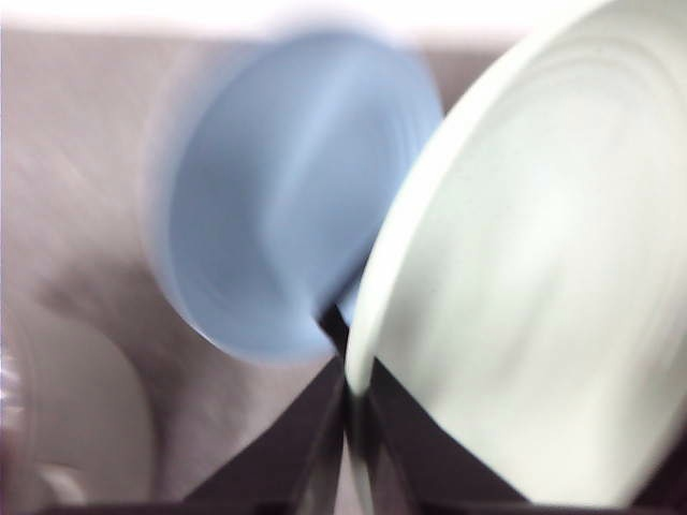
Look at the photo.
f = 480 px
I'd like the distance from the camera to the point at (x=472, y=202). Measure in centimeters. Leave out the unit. 13
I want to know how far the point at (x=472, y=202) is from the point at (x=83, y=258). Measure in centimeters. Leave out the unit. 43
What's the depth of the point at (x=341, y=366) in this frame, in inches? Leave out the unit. 5
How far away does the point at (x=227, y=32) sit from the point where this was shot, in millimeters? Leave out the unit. 559
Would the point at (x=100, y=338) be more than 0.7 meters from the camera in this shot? nope
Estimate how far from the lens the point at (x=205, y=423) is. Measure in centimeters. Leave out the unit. 36
